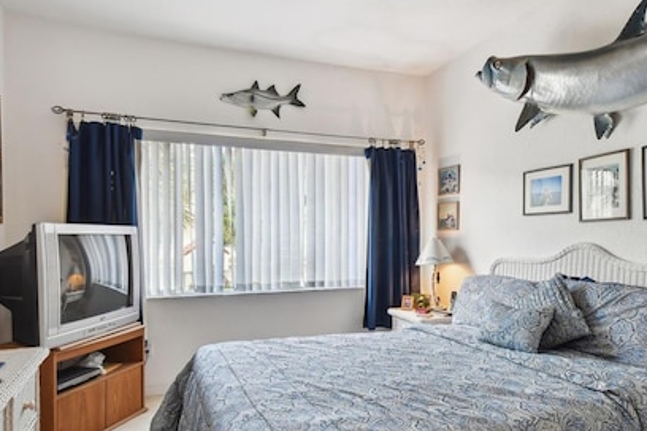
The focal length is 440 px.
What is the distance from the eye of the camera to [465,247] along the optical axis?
365 cm

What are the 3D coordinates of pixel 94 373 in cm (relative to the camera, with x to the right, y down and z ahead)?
(-141, 98, 273)

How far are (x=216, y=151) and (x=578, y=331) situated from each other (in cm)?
284

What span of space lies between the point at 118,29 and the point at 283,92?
1.29m

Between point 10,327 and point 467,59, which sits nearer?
point 10,327

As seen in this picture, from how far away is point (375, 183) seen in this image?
3968mm

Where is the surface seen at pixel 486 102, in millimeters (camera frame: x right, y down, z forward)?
(1286, -885, 3468)

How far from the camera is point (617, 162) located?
2430 millimetres

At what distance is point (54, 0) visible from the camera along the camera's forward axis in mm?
3017

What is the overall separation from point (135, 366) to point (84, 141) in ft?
5.37

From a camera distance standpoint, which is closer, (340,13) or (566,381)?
(566,381)

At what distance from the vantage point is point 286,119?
3.82m

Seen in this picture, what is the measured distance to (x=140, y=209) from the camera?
3401 millimetres

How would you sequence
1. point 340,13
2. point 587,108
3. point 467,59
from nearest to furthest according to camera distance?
1. point 587,108
2. point 340,13
3. point 467,59

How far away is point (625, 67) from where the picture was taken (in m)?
2.29

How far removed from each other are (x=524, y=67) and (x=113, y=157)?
2855mm

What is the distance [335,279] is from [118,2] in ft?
8.61

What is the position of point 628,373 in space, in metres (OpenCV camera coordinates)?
(1.28, 0.66, 1.76)

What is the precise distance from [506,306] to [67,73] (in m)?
3.39

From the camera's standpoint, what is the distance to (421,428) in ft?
4.48

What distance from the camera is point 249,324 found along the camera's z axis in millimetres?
3688

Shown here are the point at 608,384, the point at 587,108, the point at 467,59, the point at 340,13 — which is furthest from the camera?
the point at 467,59
